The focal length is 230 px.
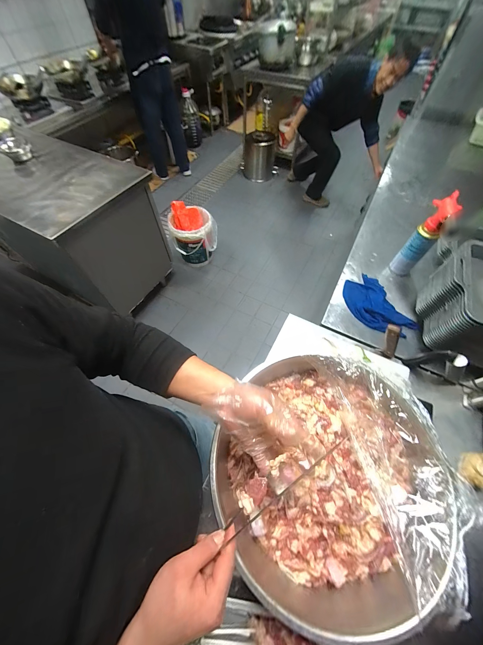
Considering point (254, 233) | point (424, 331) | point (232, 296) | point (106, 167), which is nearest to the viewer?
point (424, 331)

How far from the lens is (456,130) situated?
153.6cm

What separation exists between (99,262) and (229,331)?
975 millimetres

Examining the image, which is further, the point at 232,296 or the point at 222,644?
the point at 232,296

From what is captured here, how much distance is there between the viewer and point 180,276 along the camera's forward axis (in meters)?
1.892

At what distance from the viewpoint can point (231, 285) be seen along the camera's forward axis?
188.4 centimetres

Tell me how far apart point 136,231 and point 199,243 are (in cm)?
42.6

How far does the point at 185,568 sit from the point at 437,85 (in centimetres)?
278.2

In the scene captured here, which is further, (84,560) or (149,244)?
(149,244)

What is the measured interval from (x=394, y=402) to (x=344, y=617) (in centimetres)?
32.3

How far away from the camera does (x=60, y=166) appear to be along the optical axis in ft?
3.879

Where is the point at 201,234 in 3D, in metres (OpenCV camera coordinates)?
(-0.281, -0.617, 1.608)

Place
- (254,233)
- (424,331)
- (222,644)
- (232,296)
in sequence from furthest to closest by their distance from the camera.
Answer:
(254,233), (232,296), (424,331), (222,644)

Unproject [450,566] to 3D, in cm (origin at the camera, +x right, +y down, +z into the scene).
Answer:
(29.1, 34.0, 31.9)

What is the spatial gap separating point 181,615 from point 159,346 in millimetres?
294

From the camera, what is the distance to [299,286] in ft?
5.914

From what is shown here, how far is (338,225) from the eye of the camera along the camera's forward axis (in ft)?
7.571

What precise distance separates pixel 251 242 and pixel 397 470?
6.522ft

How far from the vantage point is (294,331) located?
27.71 inches

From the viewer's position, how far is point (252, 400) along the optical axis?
306mm

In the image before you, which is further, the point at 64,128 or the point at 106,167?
the point at 64,128

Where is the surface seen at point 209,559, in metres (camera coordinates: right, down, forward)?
(-0.038, 0.277, 0.269)

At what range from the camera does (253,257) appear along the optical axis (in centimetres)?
203.3
